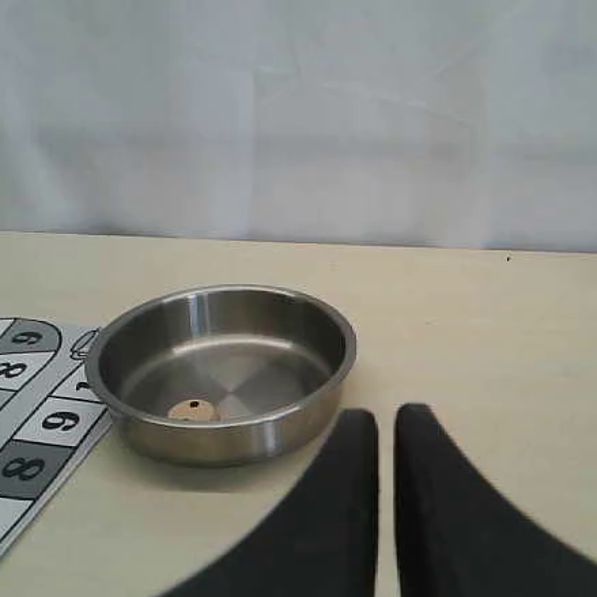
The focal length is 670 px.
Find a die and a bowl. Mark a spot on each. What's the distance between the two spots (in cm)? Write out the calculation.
Die: pixel (193, 408), depth ≈ 42.0 cm
Bowl: pixel (240, 438), depth ≈ 39.1 cm
Offset in the image plane ≈ 3.6 cm
Depth offset = 42.0 − 39.1 = 2.9 cm
Distance = √(offset in the image plane² + depth offset²) = √(3.6² + 2.9²) = 4.6 cm
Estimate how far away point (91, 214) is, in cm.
72.5
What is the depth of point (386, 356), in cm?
53.0
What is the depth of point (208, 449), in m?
0.392
